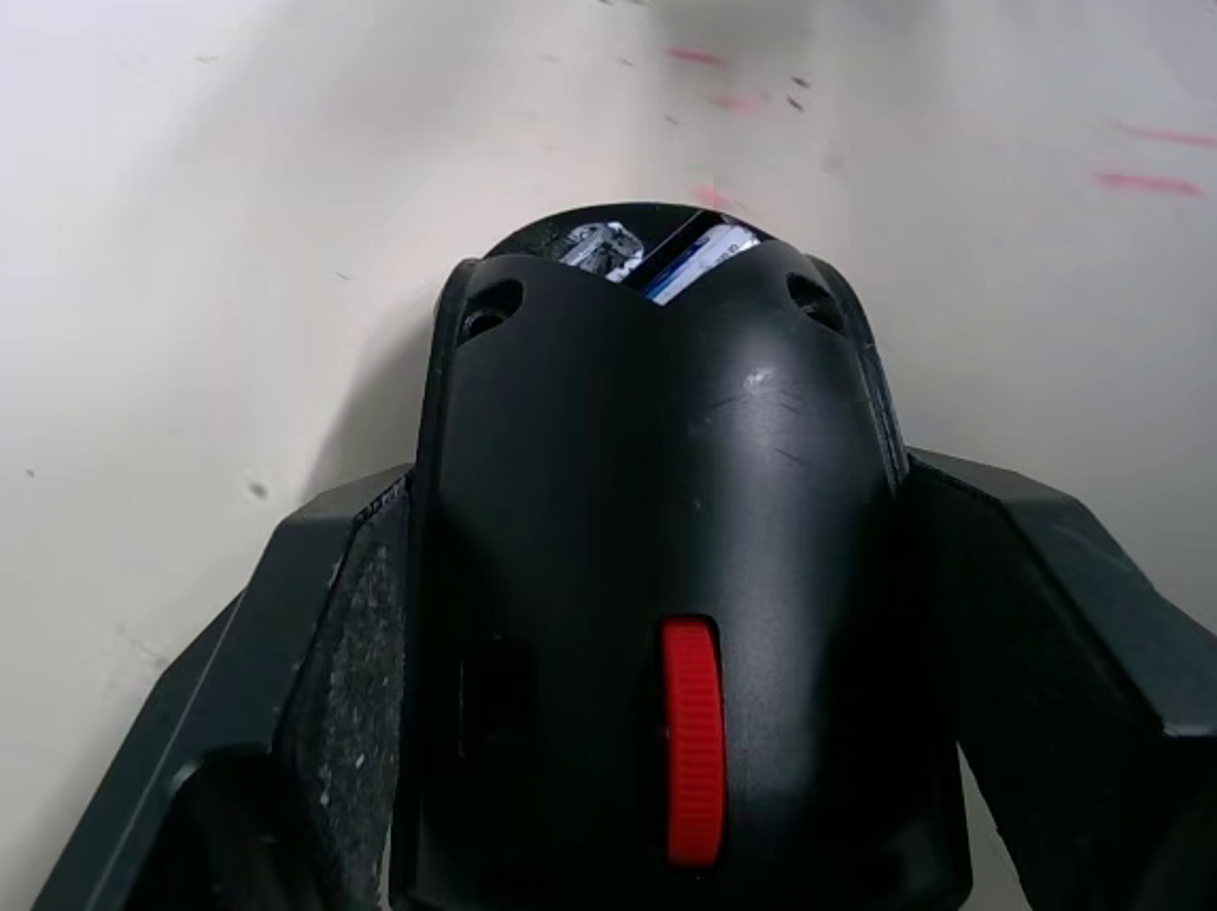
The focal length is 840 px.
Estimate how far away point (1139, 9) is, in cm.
21.8
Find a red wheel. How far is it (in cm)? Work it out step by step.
Pixel: (687, 735)
Edge pixels: (690, 616), (698, 867)
Apparent size = sqrt((698 - 690)**2 + (867 - 616)**2) = 251 px
Real size ~ 2.0 cm
Distance from the camera = focal length * real size / apparent size = 840 * 2.0 / 251 = 6.7 cm
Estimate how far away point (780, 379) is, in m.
0.096
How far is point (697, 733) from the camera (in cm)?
6.9
